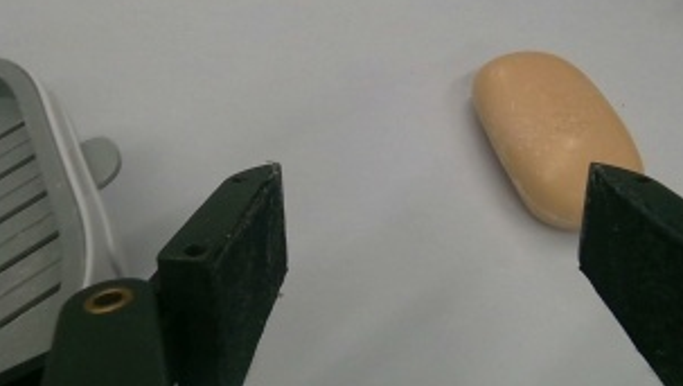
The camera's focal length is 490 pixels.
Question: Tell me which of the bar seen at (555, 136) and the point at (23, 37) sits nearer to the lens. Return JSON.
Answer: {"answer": "bar seen at (555, 136)"}

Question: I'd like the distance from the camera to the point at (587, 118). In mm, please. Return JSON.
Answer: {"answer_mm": 192}

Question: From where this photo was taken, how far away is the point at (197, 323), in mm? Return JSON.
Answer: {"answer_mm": 72}

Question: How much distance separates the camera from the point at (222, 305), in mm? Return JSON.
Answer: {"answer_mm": 72}

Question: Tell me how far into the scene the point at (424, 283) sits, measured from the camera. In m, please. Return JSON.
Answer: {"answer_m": 0.182}

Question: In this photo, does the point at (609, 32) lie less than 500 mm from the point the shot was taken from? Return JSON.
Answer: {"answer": true}

